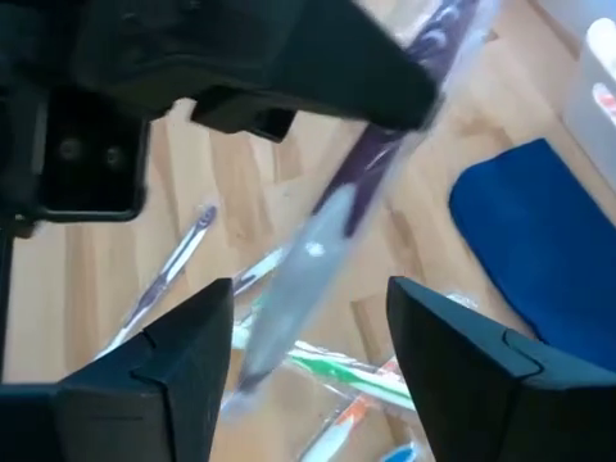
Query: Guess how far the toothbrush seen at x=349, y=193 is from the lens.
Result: The depth of the toothbrush seen at x=349, y=193 is 10 centimetres.
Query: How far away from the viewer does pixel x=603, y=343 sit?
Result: In this image, the depth of pixel x=603, y=343 is roughly 28 centimetres.
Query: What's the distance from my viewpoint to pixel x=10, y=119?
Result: Along the camera's viewing axis, pixel x=10, y=119 is 11 centimetres out.
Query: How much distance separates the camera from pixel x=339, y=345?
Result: The distance between the lens and pixel x=339, y=345 is 32 centimetres.
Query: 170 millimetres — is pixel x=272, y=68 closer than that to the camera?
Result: yes
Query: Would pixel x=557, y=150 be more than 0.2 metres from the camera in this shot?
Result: yes
